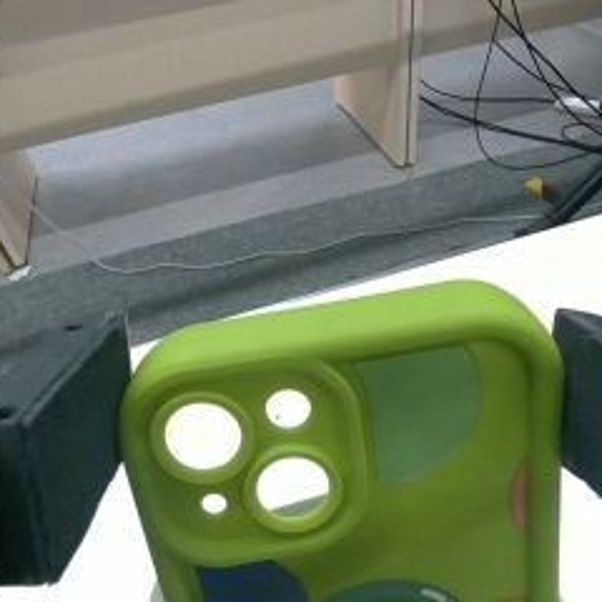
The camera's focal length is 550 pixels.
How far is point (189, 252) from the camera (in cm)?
150.6
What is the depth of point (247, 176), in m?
1.770
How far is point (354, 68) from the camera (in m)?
1.489
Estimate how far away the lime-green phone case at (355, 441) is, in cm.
9.1
